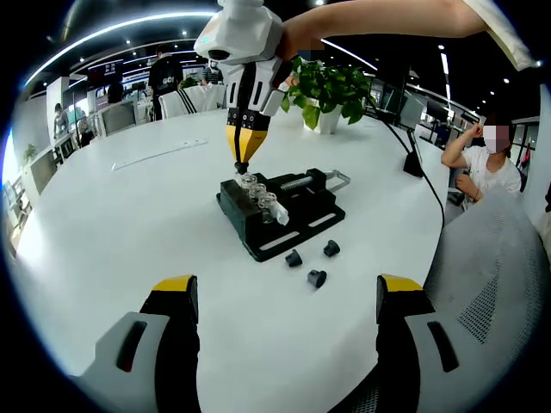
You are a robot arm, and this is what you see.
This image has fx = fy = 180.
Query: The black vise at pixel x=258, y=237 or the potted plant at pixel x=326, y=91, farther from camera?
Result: It would be the potted plant.
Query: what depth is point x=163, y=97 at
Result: The camera is 74.9 centimeters from point x=163, y=97.
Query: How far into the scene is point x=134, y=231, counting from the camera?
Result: I'd estimate 19.2 centimeters.
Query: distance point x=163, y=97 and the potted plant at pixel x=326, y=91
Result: My estimate is 89.0 centimeters.
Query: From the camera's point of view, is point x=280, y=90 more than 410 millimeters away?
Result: no
